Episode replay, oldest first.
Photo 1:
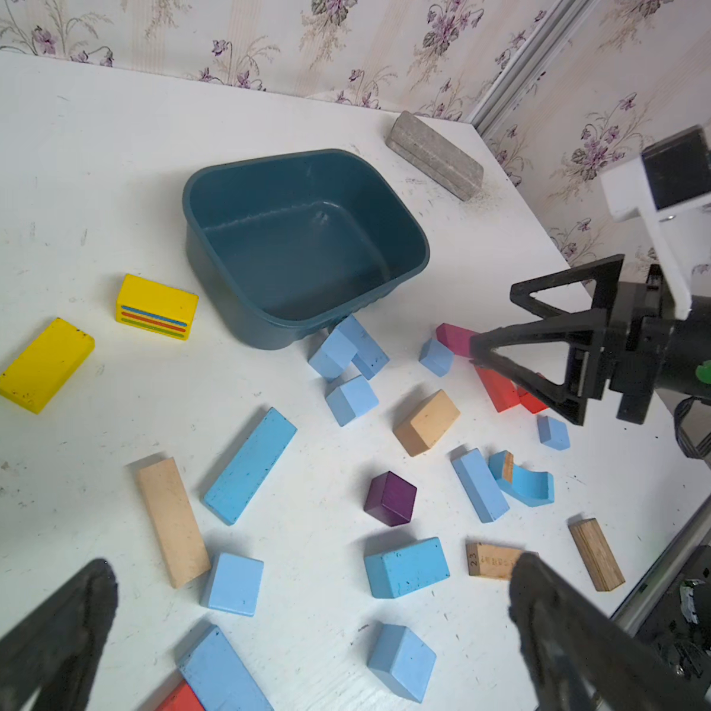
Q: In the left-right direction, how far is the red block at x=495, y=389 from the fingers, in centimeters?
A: Roughly 21 centimetres to the right.
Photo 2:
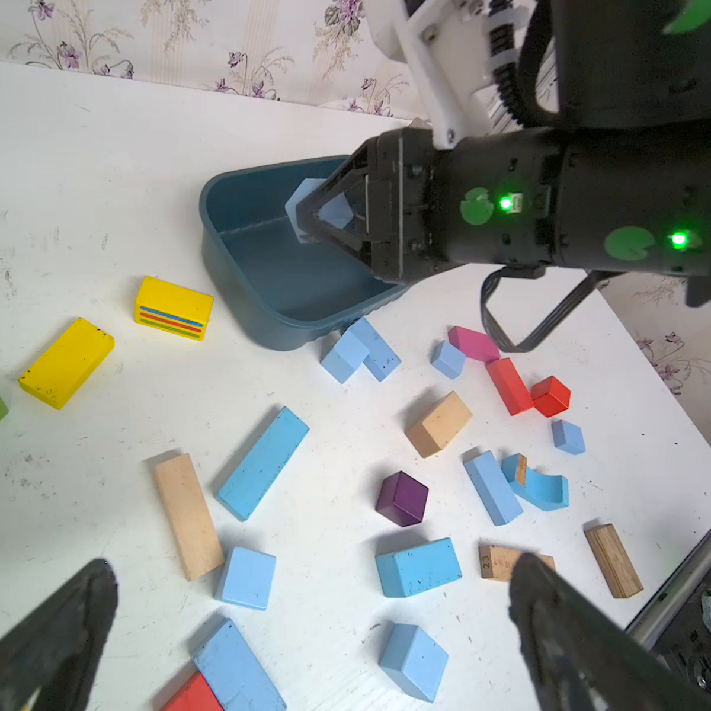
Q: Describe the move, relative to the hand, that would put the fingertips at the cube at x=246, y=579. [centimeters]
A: That's 4 centimetres to the left, 15 centimetres down and 10 centimetres forward.
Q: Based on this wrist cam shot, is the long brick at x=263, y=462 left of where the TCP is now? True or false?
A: true
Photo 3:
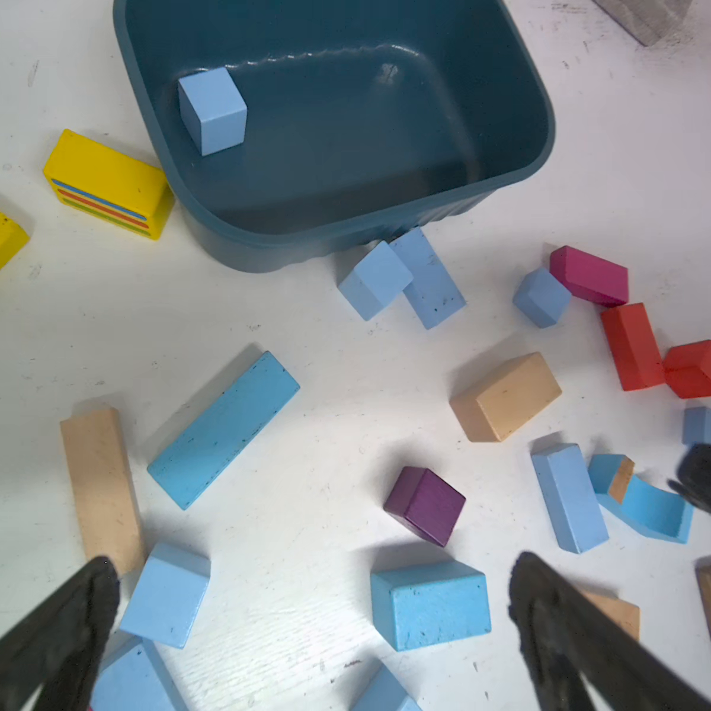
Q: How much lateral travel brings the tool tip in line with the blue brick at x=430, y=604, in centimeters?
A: 6 centimetres to the right or so.
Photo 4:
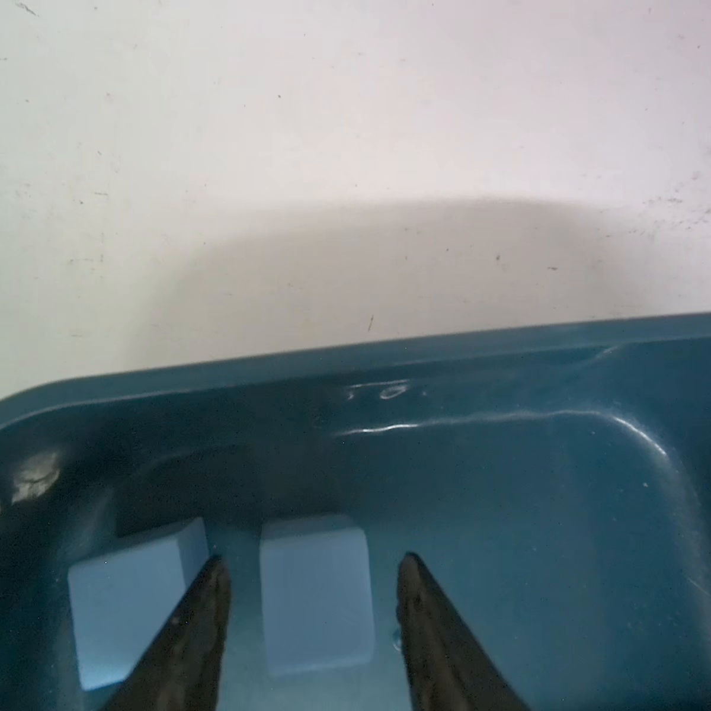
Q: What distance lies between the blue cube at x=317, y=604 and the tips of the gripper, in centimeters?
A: Estimated at 2 centimetres.
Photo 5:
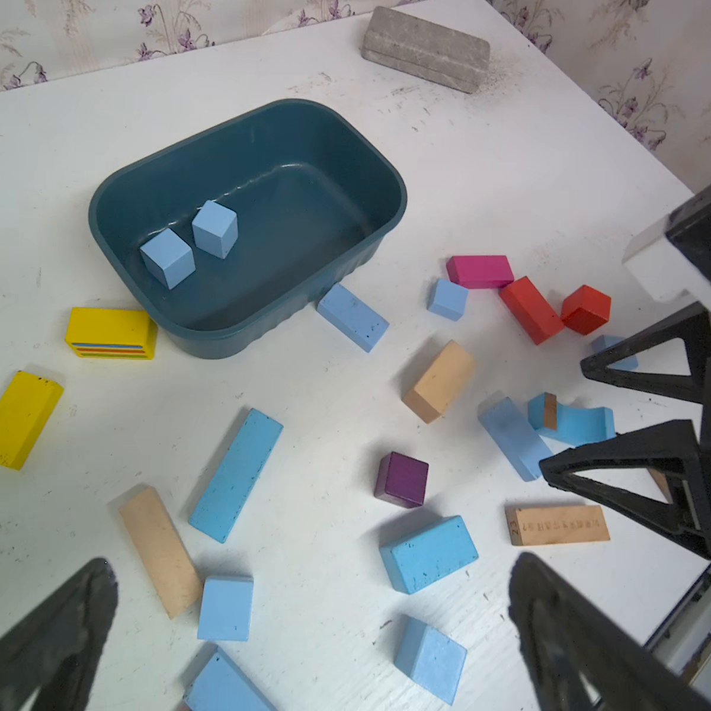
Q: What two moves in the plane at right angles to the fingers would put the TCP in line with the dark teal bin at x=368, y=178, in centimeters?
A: That's 5 centimetres to the right and 5 centimetres up.
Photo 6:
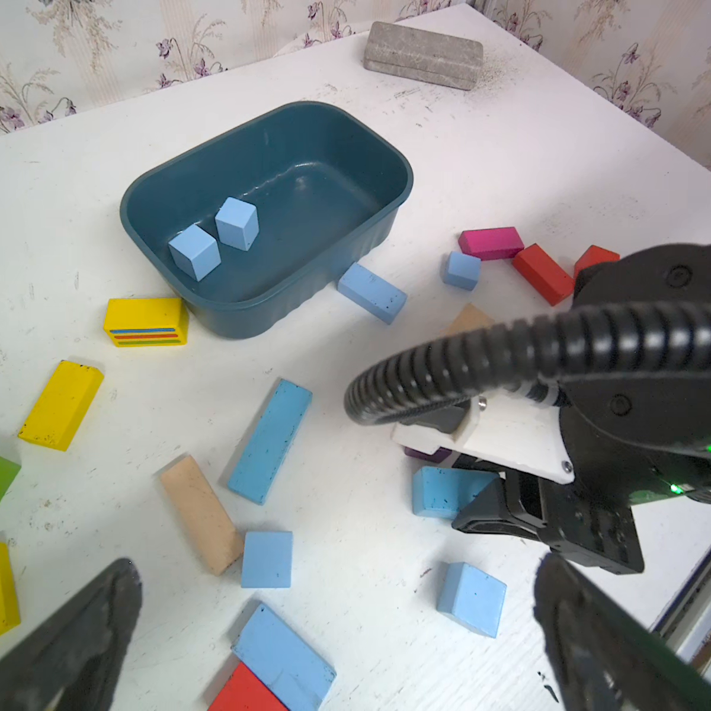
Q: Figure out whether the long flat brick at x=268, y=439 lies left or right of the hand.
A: Left!
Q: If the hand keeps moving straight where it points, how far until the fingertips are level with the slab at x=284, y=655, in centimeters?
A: 7 centimetres forward.
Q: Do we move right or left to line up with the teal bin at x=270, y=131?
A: Confirmed: left.
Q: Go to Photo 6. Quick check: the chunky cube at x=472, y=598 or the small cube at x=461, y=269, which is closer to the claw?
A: The answer is the chunky cube.
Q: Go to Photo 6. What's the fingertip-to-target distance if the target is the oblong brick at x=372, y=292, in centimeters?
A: Approximately 29 centimetres.
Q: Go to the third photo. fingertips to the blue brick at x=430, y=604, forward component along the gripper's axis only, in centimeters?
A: Something like 7 centimetres.
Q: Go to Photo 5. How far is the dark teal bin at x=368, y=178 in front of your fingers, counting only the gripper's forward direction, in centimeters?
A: About 35 centimetres along the axis.
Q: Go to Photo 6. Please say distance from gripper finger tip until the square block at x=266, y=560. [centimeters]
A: That's about 18 centimetres.
